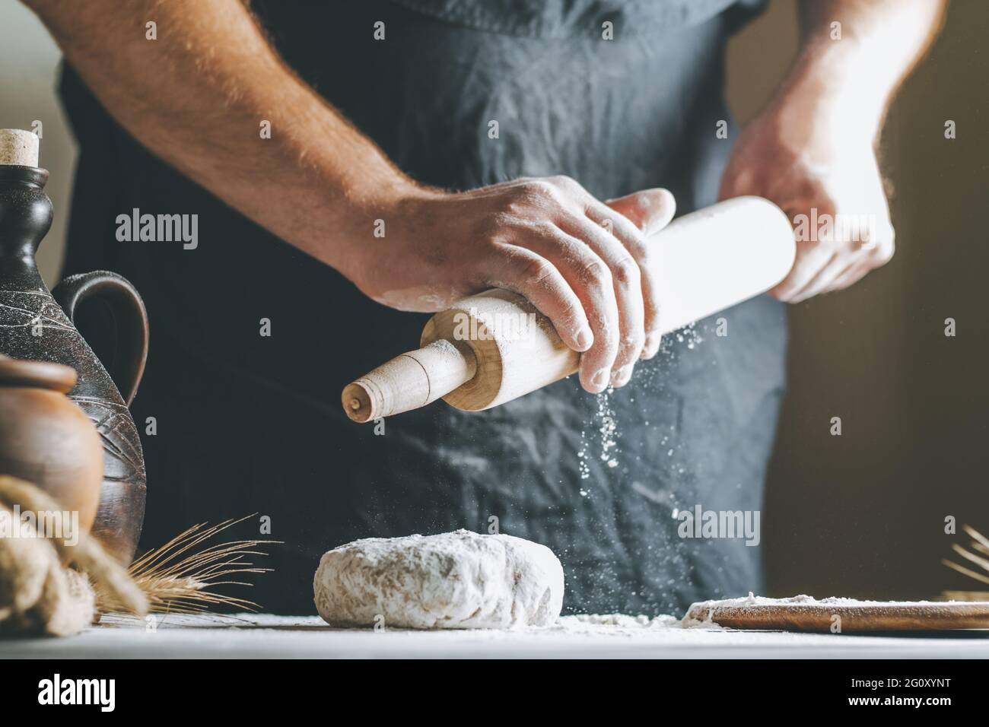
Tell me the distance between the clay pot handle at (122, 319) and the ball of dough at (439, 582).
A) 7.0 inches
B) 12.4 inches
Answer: B
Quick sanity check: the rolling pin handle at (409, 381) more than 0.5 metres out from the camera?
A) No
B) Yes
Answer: B
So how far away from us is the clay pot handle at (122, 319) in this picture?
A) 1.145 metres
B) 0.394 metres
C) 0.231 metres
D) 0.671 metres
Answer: A
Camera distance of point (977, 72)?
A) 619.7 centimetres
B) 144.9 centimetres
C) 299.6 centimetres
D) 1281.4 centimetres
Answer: B
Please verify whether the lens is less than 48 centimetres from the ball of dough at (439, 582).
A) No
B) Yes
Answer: A
